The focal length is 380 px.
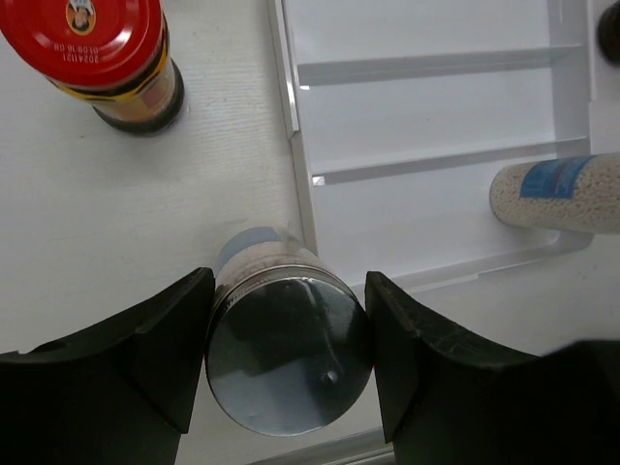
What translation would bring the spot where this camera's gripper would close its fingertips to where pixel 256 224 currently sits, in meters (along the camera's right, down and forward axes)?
(-0.033, -0.027, 0.168)

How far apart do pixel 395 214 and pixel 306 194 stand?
3.65 inches

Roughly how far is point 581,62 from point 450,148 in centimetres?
14.0

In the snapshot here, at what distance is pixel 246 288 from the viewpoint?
117 mm

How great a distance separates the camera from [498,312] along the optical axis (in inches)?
14.72

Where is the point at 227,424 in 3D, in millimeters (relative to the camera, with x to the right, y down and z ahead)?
(-65, 162, 324)

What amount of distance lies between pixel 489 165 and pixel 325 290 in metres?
0.301

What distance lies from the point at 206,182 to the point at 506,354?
27.0 centimetres

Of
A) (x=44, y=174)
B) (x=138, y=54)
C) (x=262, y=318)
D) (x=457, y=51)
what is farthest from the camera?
(x=457, y=51)

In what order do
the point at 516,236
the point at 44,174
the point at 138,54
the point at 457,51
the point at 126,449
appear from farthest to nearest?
the point at 516,236
the point at 457,51
the point at 44,174
the point at 138,54
the point at 126,449

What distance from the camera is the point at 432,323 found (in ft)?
0.299

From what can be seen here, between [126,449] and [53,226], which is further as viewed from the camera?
[53,226]

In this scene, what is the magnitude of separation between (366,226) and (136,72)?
21.8 centimetres

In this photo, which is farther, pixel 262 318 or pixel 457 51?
pixel 457 51

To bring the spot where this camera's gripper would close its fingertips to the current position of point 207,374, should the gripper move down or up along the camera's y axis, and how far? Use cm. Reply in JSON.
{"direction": "down", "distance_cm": 2.6}

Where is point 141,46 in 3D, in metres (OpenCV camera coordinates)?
(-0.072, -0.084, 0.168)

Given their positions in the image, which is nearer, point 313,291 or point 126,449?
point 126,449

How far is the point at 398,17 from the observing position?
322 millimetres

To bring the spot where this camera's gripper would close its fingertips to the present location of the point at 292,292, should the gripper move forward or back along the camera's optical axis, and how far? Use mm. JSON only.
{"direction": "back", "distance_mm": 33}

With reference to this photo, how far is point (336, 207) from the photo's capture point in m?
0.325

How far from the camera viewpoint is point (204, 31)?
0.974 feet

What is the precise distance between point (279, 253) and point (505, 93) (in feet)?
1.046

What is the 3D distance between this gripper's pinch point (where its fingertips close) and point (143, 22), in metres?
0.129

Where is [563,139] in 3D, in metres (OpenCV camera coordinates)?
(0.232, -0.086, 0.334)

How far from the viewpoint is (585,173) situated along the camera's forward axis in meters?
0.266

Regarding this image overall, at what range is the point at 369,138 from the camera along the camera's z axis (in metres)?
0.326

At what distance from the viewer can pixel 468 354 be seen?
0.069 m
